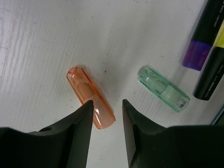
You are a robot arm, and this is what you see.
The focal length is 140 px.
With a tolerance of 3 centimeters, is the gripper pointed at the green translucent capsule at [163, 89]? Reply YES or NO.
NO
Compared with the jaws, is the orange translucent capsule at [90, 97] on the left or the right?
left
